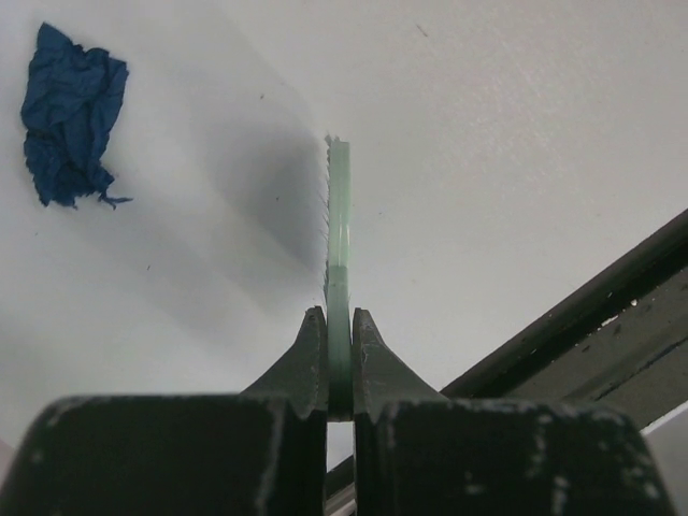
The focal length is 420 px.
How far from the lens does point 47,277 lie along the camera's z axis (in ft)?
1.048

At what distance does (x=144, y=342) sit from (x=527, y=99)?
349mm

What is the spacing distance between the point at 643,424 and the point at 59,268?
52.0cm

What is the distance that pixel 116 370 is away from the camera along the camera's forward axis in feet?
1.135

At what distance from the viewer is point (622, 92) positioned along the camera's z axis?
302 millimetres

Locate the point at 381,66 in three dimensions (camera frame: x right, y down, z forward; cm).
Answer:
(2.3, -13.5, 28.8)

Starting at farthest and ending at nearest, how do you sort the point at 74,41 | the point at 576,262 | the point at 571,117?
1. the point at 576,262
2. the point at 571,117
3. the point at 74,41

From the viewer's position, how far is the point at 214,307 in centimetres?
33.5

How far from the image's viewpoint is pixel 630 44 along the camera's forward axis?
11.53 inches

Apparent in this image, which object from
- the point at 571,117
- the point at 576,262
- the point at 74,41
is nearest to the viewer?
the point at 74,41

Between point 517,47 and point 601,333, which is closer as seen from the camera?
point 517,47

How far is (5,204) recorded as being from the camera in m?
0.302

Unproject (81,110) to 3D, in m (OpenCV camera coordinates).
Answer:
(-0.177, -0.101, 0.276)

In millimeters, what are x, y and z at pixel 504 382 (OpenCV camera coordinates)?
(140, 108, 373)

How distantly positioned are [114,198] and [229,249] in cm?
8.7

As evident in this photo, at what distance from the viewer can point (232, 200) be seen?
31.0 cm

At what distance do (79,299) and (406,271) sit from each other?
258 millimetres

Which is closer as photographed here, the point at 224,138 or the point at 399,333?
the point at 224,138

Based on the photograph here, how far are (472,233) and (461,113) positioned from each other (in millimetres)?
90

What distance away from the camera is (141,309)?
33.1 cm

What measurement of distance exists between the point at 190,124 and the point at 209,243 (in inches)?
3.41

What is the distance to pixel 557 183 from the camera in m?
0.320

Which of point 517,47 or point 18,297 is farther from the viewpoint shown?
point 18,297
